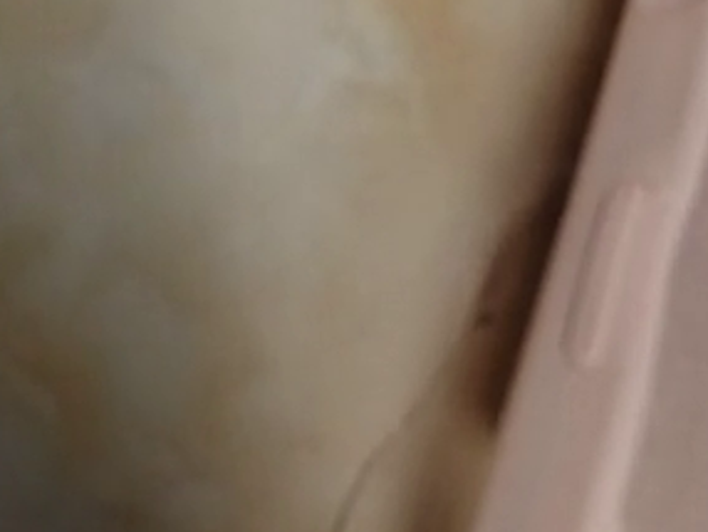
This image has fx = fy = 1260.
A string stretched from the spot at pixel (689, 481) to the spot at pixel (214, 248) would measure 6 cm.
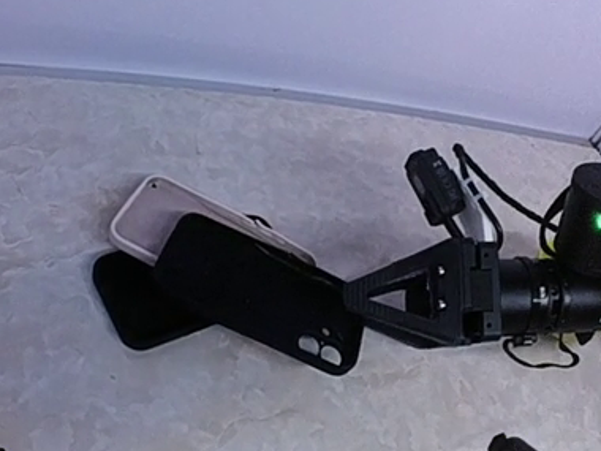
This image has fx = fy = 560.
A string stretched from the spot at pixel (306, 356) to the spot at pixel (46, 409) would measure 17 cm.
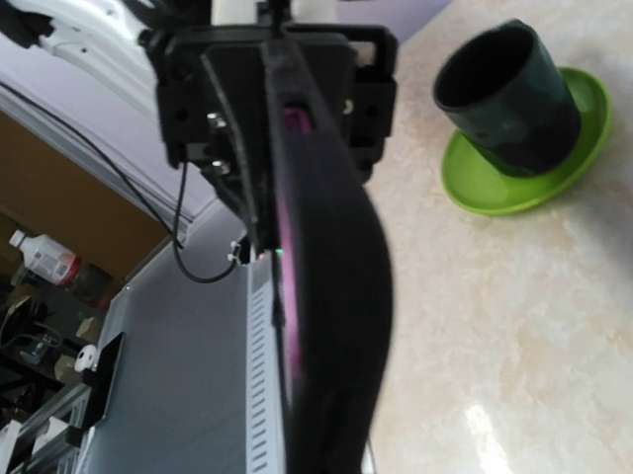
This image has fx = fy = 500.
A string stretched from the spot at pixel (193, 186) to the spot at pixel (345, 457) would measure 81 cm.
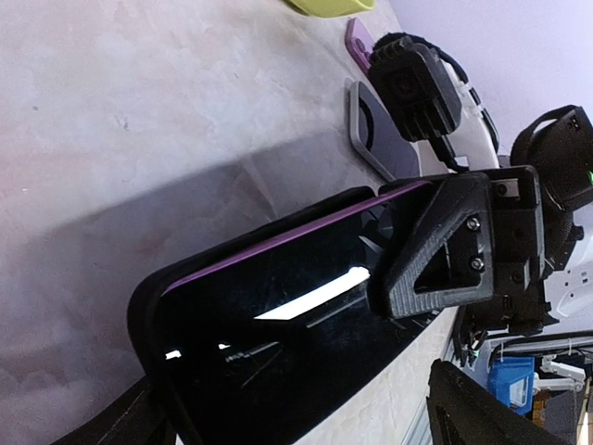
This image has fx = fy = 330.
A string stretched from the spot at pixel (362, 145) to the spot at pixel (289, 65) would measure 8 cm.
